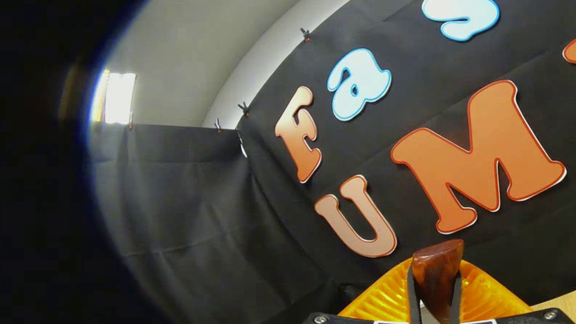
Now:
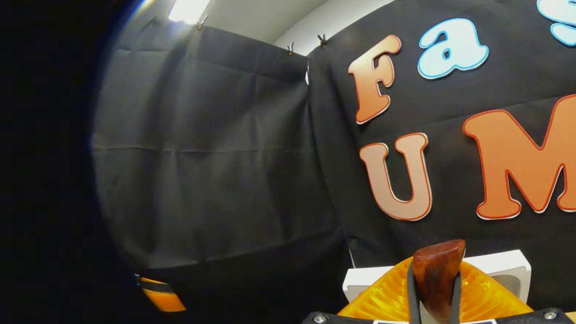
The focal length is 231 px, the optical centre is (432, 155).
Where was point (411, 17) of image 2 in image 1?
[314, 62]
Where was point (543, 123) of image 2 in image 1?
[463, 127]
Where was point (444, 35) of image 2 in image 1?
[347, 71]
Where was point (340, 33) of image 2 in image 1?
[257, 97]
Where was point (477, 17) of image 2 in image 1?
[371, 42]
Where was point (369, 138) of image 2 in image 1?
[317, 193]
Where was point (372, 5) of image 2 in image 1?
[276, 61]
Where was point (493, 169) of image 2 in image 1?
[433, 186]
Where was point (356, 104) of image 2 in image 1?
[294, 165]
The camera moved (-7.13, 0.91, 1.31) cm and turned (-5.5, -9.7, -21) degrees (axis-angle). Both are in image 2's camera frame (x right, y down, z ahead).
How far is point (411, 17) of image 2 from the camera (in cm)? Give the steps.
Match in image 1: (314, 62)
Lens distortion: too large to triangulate
Depth ≈ 69.9 cm
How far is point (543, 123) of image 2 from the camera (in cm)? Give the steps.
Match in image 1: (463, 127)
Lens distortion: too large to triangulate
Depth ≈ 49.4 cm
